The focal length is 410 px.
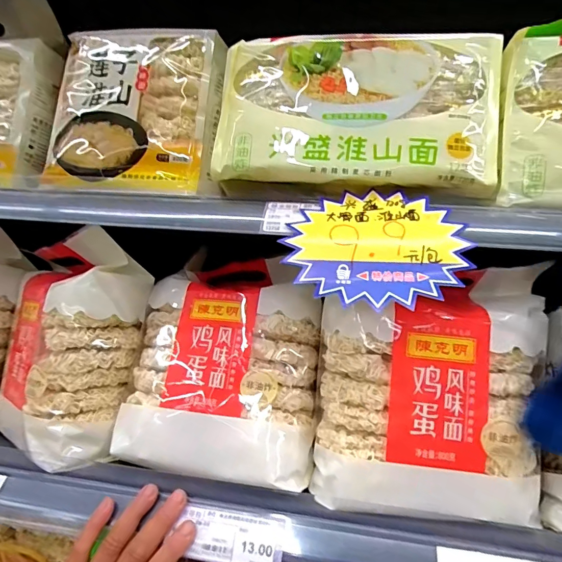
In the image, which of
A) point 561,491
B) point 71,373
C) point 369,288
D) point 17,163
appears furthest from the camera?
point 17,163

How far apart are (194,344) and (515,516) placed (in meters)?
0.31

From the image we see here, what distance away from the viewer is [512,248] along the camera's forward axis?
0.31 m

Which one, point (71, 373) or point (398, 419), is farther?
point (71, 373)

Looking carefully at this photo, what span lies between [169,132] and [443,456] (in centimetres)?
39.6

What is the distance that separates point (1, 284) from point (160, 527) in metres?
0.34

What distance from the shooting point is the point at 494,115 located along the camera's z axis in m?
0.34

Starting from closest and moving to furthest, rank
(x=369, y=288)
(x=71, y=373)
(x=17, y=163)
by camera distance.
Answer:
(x=369, y=288) → (x=71, y=373) → (x=17, y=163)

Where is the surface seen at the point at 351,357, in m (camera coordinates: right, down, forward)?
(0.063, 0.068, 0.360)

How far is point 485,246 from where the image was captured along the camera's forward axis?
313 millimetres

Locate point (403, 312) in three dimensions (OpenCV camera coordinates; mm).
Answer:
(105, 27, 350)

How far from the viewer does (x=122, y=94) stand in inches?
16.51

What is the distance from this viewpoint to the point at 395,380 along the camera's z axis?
1.122 feet

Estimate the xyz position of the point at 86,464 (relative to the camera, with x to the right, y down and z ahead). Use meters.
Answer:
(-0.183, 0.174, 0.384)

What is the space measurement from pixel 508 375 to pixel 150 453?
0.32m

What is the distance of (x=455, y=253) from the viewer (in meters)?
0.31

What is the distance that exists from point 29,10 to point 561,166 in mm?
605

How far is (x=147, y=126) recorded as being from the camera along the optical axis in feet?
1.39

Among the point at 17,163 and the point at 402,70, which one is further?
the point at 17,163

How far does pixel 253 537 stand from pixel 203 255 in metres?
0.28

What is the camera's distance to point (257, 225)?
13.78 inches

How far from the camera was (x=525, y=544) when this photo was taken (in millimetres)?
311

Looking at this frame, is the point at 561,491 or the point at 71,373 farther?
the point at 71,373
